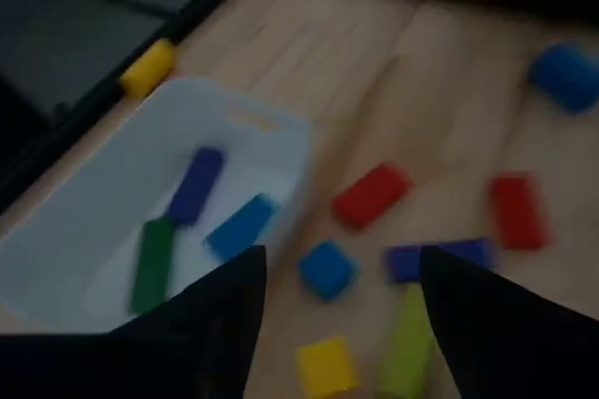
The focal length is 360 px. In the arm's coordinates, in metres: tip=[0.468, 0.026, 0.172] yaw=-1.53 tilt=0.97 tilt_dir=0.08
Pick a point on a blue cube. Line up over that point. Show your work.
Blue cube: pixel (325, 269)
Where the gripper would land: (345, 359)
Error right in the image ≈ -0.011 m
Error up in the image ≈ 0.058 m
Image right, in the arm's axes = (cos(yaw), sin(yaw)) = (cos(-1.53), sin(-1.53)) = (0.041, -0.999)
Image up, in the arm's axes = (-sin(yaw), cos(yaw)) = (0.999, 0.041)
Move = error right × image right + error up × image up = -0.011 × (0.041, -0.999) + 0.058 × (0.999, 0.041) = (0.057, 0.013) m
New position = tip + move = (0.468, 0.026) + (0.057, 0.013) = (0.525, 0.039) m
Distance to move = √(0.057² + 0.013²) = 0.058 m
Already lined up (within 0.02 m)? 0.058 ≥ 0.02, so no
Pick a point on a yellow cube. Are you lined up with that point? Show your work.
Yellow cube: pixel (325, 362)
Where the gripper would land: (345, 359)
Error right in the image ≈ -0.012 m
Error up in the image ≈ -0.001 m
Image right, in the arm's axes = (cos(yaw), sin(yaw)) = (cos(-1.53), sin(-1.53)) = (0.041, -0.999)
Image up, in the arm's axes = (-sin(yaw), cos(yaw)) = (0.999, 0.041)
Move = error right × image right + error up × image up = -0.012 × (0.041, -0.999) + (-0.001) × (0.999, 0.041) = (-0.001, 0.012) m
New position = tip + move = (0.468, 0.026) + (-0.001, 0.012) = (0.467, 0.038) m
Distance to move = √((-0.001)² + 0.012²) = 0.012 m
Lined up (within 0.02 m)? 0.012 < 0.02, so yes
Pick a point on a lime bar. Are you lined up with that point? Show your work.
Lime bar: pixel (406, 337)
Where the gripper would land: (345, 359)
Error right in the image ≈ 0.041 m
Error up in the image ≈ 0.016 m
Image right, in the arm's axes = (cos(yaw), sin(yaw)) = (cos(-1.53), sin(-1.53)) = (0.041, -0.999)
Image up, in the arm's axes = (-sin(yaw), cos(yaw)) = (0.999, 0.041)
Move = error right × image right + error up × image up = 0.041 × (0.041, -0.999) + 0.016 × (0.999, 0.041) = (0.018, -0.040) m
New position = tip + move = (0.468, 0.026) + (0.018, -0.040) = (0.486, -0.014) m
Distance to move = √(0.018² + (-0.040)²) = 0.044 m
Lined up (within 0.02 m)? 0.044 ≥ 0.02, so no
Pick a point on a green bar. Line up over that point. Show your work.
Green bar: pixel (154, 264)
Where the gripper would land: (345, 359)
Error right in the image ≈ -0.141 m
Error up in the image ≈ 0.073 m
Image right, in the arm's axes = (cos(yaw), sin(yaw)) = (cos(-1.53), sin(-1.53)) = (0.041, -0.999)
Image up, in the arm's axes = (-sin(yaw), cos(yaw)) = (0.999, 0.041)
Move = error right × image right + error up × image up = -0.141 × (0.041, -0.999) + 0.073 × (0.999, 0.041) = (0.067, 0.144) m
New position = tip + move = (0.468, 0.026) + (0.067, 0.144) = (0.535, 0.170) m
Distance to move = √(0.067² + 0.144²) = 0.159 m
Already lined up (within 0.02 m)? 0.159 ≥ 0.02, so no
